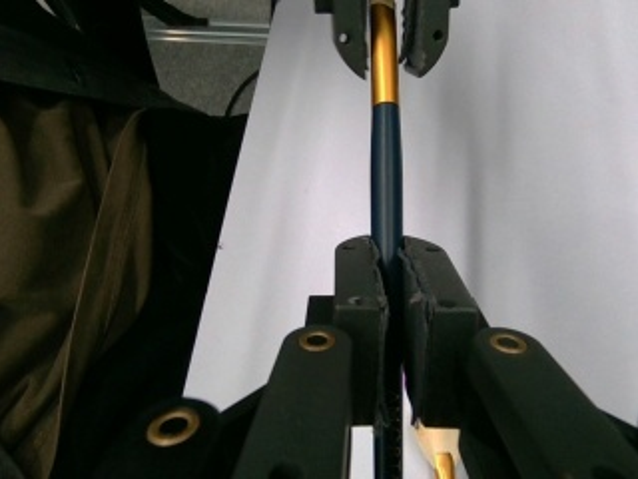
quick check: point (543,38) or the brush at (383,150) closer to cam? Answer in JSON.
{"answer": "brush at (383,150)"}

Along the viewing direction, how far away is point (22,50)? Use centimetres. Answer in JSON.
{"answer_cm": 34.3}

Taking depth into account, what's the distance between the brush at (383,150) and point (543,38)? Use centimetres. Answer in JSON.
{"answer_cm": 27.0}

